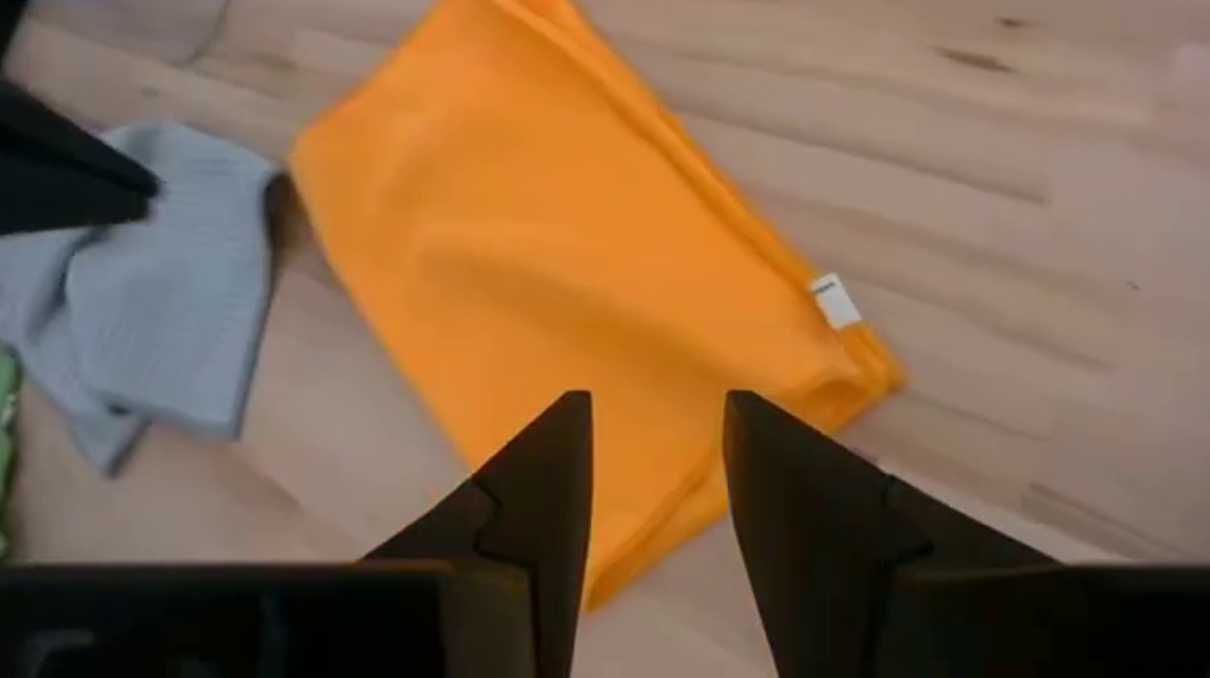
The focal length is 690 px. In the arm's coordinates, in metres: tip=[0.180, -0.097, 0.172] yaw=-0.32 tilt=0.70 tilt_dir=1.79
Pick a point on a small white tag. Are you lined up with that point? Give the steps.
Small white tag: at (829, 291)
Going straight down, the gripper lands at: (810, 442)
Gap right in the picture: about 0.011 m
Gap up in the picture: about 0.061 m
Picture right, in the arm's axes = (cos(yaw), sin(yaw)) = (cos(-0.32), sin(-0.32)) = (0.949, -0.315)
Picture up, in the arm's axes = (-sin(yaw), cos(yaw)) = (0.315, 0.949)
Move = gap right * picture right + gap up * picture up = 0.011 * (0.949, -0.315) + 0.061 * (0.315, 0.949) = (0.030, 0.054) m
New position = tip + move = (0.180, -0.097) + (0.030, 0.054) = (0.210, -0.043) m
Length of the move = sqrt(0.030^2 + 0.054^2) = 0.062 m
Lined up (within 0.02 m)? 0.062 >= 0.02, so no
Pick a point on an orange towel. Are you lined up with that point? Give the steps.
Orange towel: at (558, 261)
Going straight down, the gripper lands at: (810, 442)
Gap right in the picture: about -0.108 m
Gap up in the picture: about 0.084 m
Picture right, in the arm's axes = (cos(yaw), sin(yaw)) = (cos(-0.32), sin(-0.32)) = (0.949, -0.315)
Picture up, in the arm's axes = (-sin(yaw), cos(yaw)) = (0.315, 0.949)
Move = gap right * picture right + gap up * picture up = -0.108 * (0.949, -0.315) + 0.084 * (0.315, 0.949) = (-0.076, 0.114) m
New position = tip + move = (0.180, -0.097) + (-0.076, 0.114) = (0.104, 0.017) m
Length of the move = sqrt((-0.076)^2 + 0.114^2) = 0.137 m
Lined up (within 0.02 m)? 0.137 >= 0.02, so no
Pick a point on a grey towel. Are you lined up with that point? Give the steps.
Grey towel: at (122, 305)
Going straight down, the gripper lands at: (810, 442)
Gap right in the picture: about -0.395 m
Gap up in the picture: about 0.084 m
Picture right, in the arm's axes = (cos(yaw), sin(yaw)) = (cos(-0.32), sin(-0.32)) = (0.949, -0.315)
Picture up, in the arm's axes = (-sin(yaw), cos(yaw)) = (0.315, 0.949)
Move = gap right * picture right + gap up * picture up = -0.395 * (0.949, -0.315) + 0.084 * (0.315, 0.949) = (-0.348, 0.204) m
New position = tip + move = (0.180, -0.097) + (-0.348, 0.204) = (-0.168, 0.107) m
Length of the move = sqrt((-0.348)^2 + 0.204^2) = 0.403 m
Lined up (within 0.02 m)? 0.403 >= 0.02, so no
